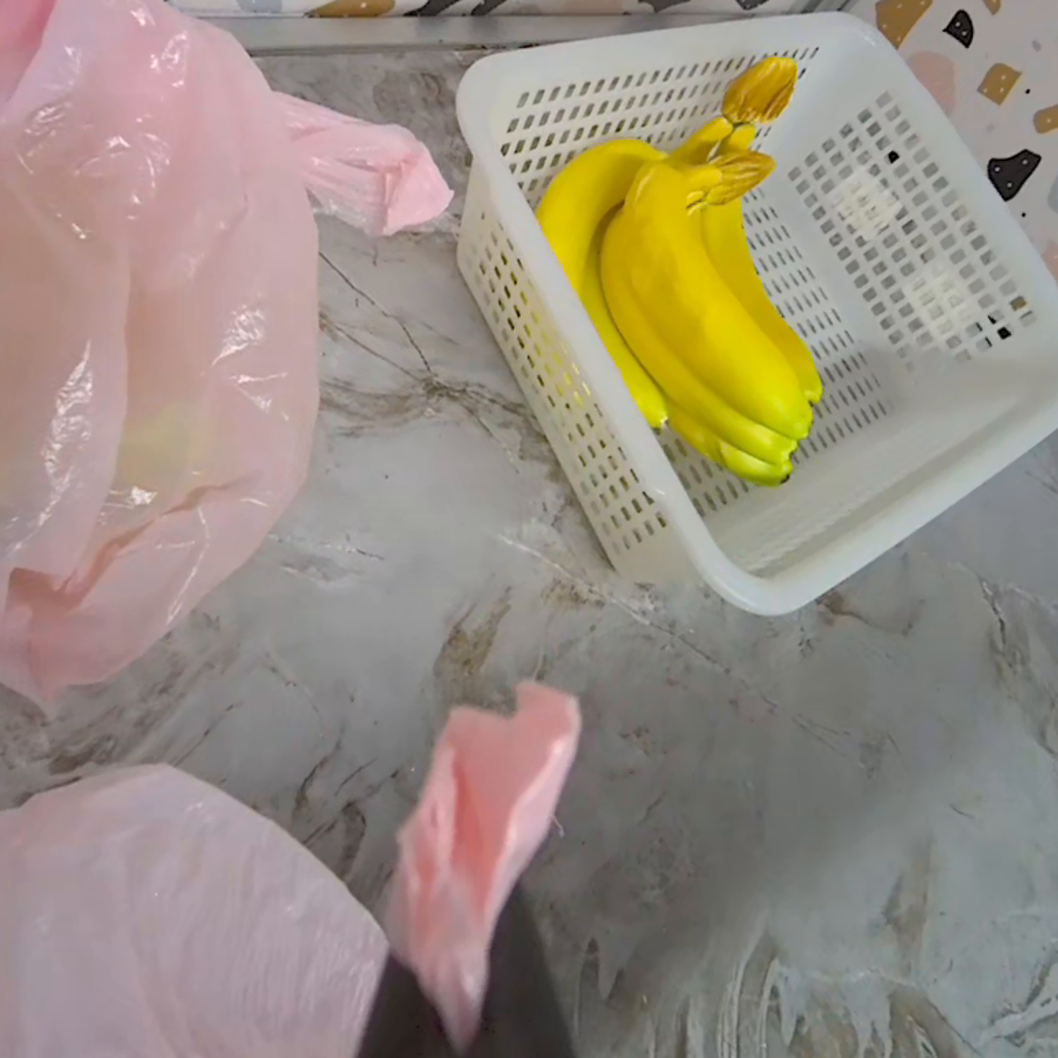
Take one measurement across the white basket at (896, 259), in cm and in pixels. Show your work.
Actual size ≈ 26.0 cm
Edges: (598, 40), (904, 538)
Apparent size = sqrt((904 - 598)^2 + (538 - 40)^2) = 584 px
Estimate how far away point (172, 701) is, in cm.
35.7
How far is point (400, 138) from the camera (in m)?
0.338
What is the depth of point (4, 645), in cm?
26.8
